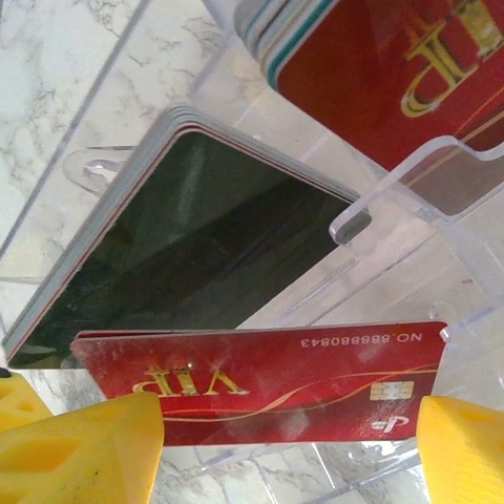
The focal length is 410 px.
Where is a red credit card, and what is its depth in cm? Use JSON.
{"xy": [305, 383], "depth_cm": 10.4}
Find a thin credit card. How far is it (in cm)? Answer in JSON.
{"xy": [209, 223], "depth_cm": 8.3}
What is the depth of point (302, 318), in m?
0.169
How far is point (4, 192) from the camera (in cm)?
36.4
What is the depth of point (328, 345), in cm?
9.5
